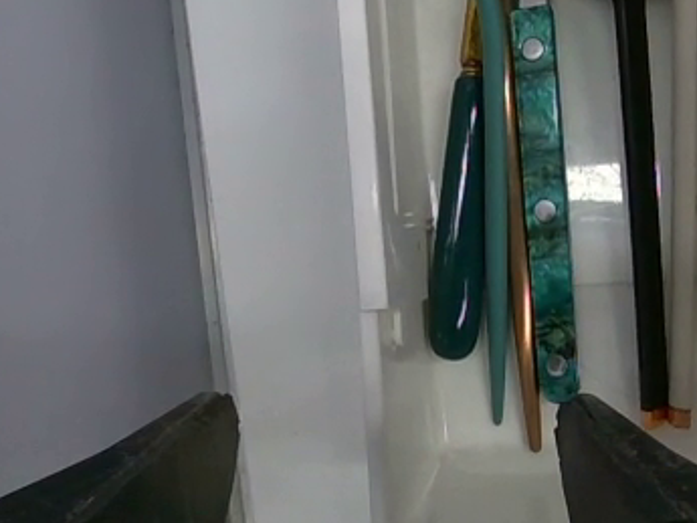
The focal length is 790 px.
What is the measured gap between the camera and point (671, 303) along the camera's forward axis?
218 millimetres

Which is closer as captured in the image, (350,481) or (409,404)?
(409,404)

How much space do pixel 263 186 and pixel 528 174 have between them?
0.090m

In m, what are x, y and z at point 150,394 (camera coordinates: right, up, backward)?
(-0.068, -0.046, -0.277)

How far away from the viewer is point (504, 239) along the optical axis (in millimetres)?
230

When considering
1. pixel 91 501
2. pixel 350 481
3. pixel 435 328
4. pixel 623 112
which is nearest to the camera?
pixel 91 501

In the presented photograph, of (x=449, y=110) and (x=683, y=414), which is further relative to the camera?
(x=449, y=110)

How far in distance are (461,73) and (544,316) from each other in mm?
75

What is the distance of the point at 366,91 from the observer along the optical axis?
0.195 meters

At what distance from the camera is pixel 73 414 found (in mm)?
240

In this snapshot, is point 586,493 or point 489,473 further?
point 489,473

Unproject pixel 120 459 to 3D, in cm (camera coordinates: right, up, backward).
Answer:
(-3.0, -2.7, -10.7)

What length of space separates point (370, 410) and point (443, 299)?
0.052 m

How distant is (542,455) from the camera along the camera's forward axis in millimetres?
239

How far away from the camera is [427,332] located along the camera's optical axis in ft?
0.785

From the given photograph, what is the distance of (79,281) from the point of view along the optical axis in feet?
0.821

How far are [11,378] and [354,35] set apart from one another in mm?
128

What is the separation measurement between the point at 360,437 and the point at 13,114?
14.1cm

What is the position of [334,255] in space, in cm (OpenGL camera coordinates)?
(-0.4, 0.2, -26.1)

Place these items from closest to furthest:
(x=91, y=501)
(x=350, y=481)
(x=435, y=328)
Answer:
(x=91, y=501) → (x=435, y=328) → (x=350, y=481)

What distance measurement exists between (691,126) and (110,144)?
182 millimetres

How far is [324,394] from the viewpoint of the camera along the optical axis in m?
0.263

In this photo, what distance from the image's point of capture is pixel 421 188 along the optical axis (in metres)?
0.235
